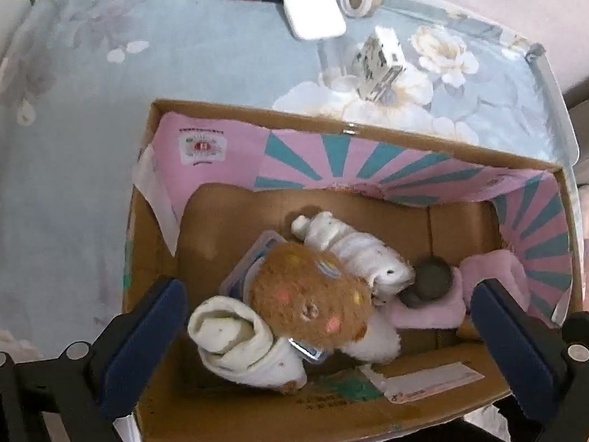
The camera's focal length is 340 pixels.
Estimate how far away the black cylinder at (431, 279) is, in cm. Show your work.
Actual size ~ 4.2 cm
Edges: (416, 308), (443, 258)
Size in the image = sqrt((443 - 416)**2 + (308 - 258)**2) = 57 px
Distance from the camera = focal length * actual size / size in the image = 340 * 4.2 / 57 = 25.1 cm
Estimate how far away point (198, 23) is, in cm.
26.5
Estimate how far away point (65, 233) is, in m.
0.20
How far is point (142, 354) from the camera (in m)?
0.07
